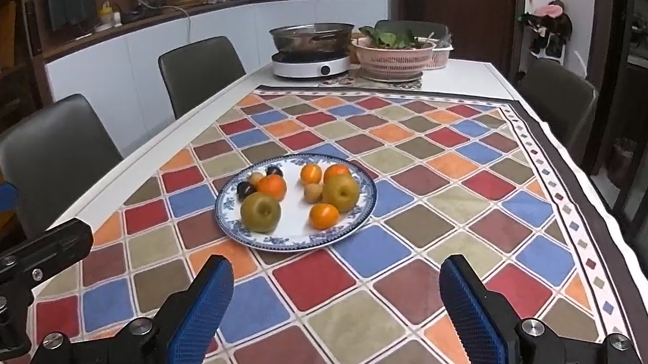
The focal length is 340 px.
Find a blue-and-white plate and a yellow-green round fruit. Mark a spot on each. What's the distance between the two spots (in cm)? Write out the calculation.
Blue-and-white plate: pixel (293, 233), depth: about 39.1 cm
Yellow-green round fruit: pixel (260, 210), depth: about 37.7 cm
Gap across the image: about 4.6 cm
Depth gap = 39.1 - 37.7 = 1.4 cm
Straight-line distance = sqrt(gap across the image^2 + depth gap^2) = sqrt(4.6^2 + 1.4^2) = 4.8 cm
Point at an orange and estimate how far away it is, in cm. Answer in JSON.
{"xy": [324, 215], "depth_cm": 38.8}
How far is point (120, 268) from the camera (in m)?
0.336
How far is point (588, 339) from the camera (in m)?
0.227
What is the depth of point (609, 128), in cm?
152.1
